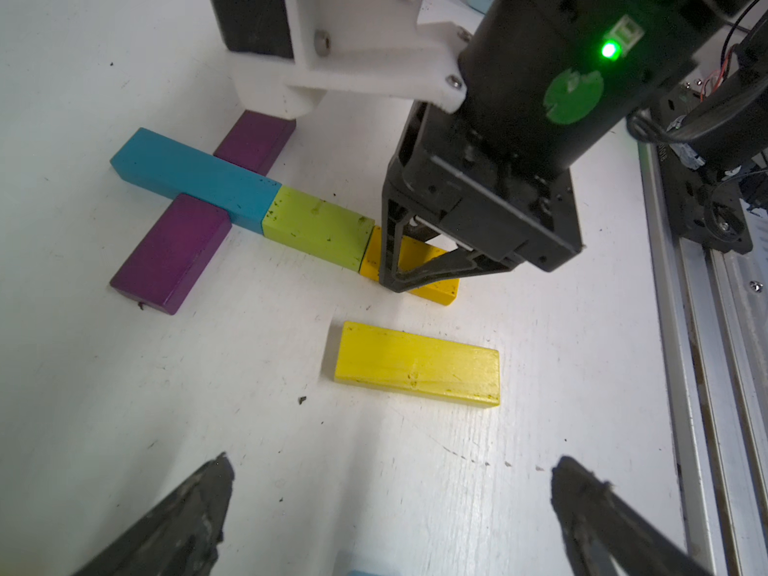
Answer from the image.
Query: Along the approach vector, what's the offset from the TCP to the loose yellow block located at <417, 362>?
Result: 7.9 cm.
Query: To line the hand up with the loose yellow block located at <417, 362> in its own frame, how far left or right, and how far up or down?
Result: 1.4 cm to the right, 2.5 cm down.
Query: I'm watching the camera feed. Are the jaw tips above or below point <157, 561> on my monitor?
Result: Above.
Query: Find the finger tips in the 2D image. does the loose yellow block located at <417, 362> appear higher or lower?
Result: Higher.
